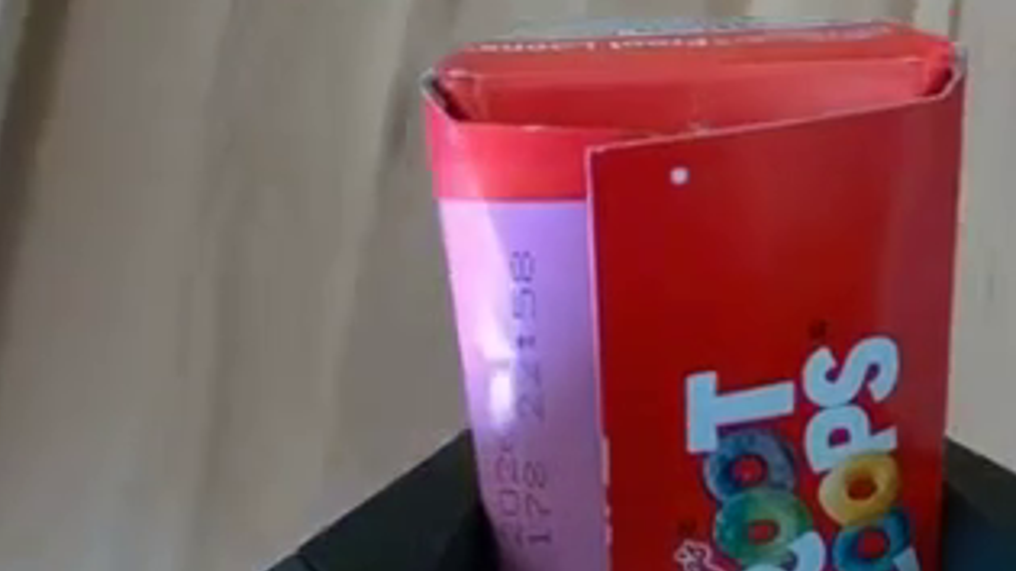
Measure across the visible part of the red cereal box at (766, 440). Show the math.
Actual size: about 3.8 cm
Endpoints: (475, 440), (940, 440)
Apparent size = 940 - 475 = 465 px
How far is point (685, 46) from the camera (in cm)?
8.2
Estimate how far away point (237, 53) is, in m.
0.260
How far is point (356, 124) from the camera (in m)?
0.262
